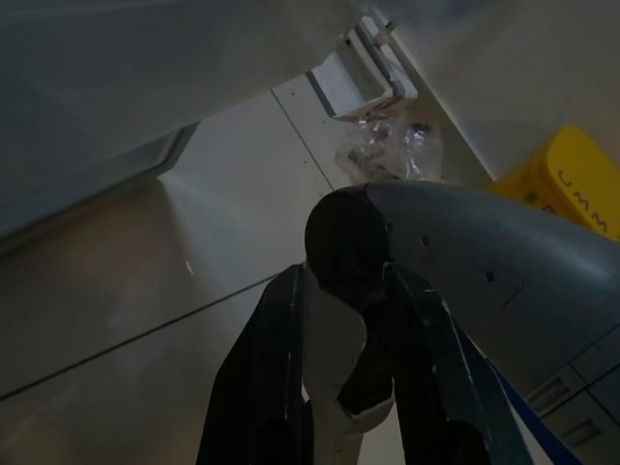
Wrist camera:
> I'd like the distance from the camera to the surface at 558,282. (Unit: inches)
approximately 7.3in
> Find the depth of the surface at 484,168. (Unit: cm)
approximately 97.2cm
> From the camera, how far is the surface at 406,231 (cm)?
approximately 26.4cm
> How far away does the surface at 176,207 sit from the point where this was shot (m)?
approximately 0.633m
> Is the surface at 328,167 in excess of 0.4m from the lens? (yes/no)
yes
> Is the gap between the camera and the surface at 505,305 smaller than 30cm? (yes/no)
yes
